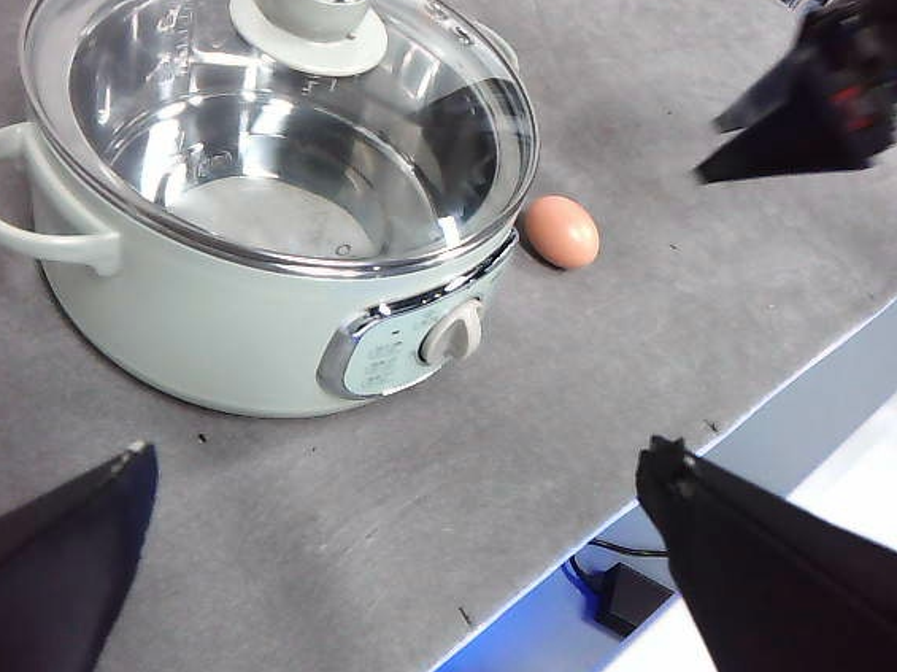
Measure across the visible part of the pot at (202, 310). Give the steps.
True span ≈ 21.9 cm
Edges: (21, 65), (497, 277)
Span in pixels = √((497 - 21)² + (277 - 65)²) = 521 px
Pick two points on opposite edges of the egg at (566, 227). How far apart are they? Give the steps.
True span ≈ 4.9 cm
Edges: (536, 258), (585, 209)
Span in pixels = √((585 - 536)² + (258 - 209)²) = 69 px
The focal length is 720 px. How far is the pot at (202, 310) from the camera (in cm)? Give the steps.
Distance = focal length × true span / span in pixels = 720 × 21.9 / 521 = 30.3 cm
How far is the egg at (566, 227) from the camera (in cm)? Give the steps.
Distance = focal length × true span / span in pixels = 720 × 4.9 / 69 = 51.1 cm
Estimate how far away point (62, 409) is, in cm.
36.0
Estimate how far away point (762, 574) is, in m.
0.098
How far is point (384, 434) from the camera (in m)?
0.402
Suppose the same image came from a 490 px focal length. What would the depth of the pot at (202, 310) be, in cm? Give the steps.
Distance = focal length × true span / span in pixels = 490 × 21.9 / 521 = 20.6 cm
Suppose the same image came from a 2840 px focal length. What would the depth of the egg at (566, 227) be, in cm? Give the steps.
Distance = focal length × true span / span in pixels = 2840 × 4.9 / 69 = 201.7 cm
